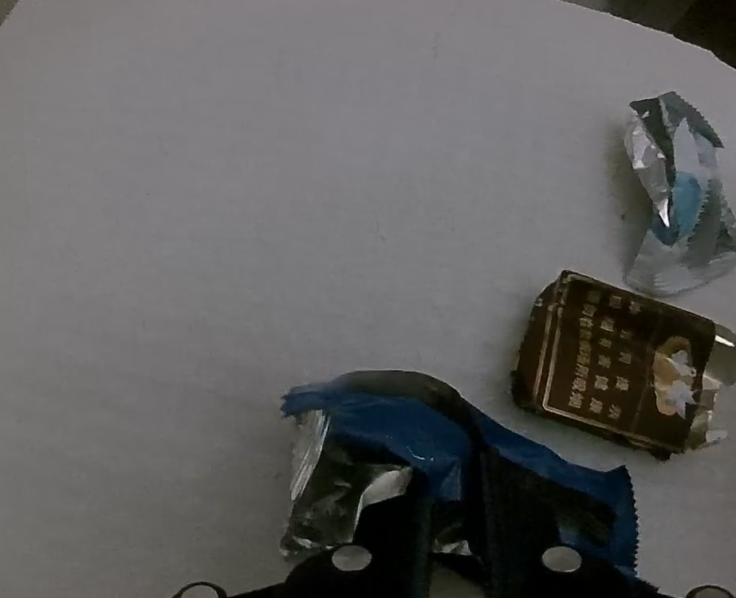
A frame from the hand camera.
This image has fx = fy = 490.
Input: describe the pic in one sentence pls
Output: A black gripper reaches over a crumpled blue and silver wrapper on a pale surface, with a worn brown box and another shiny torn wrapper off to the right.
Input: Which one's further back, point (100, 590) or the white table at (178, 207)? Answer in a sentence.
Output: The white table at (178, 207) is more distant.
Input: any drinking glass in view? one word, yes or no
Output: No
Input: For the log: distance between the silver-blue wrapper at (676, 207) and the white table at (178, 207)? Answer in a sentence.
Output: That's roughly 7.3 in.
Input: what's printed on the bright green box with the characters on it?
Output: The box with the characters is dark brown, not green, and it has lines of gold-coloured Chinese characters.
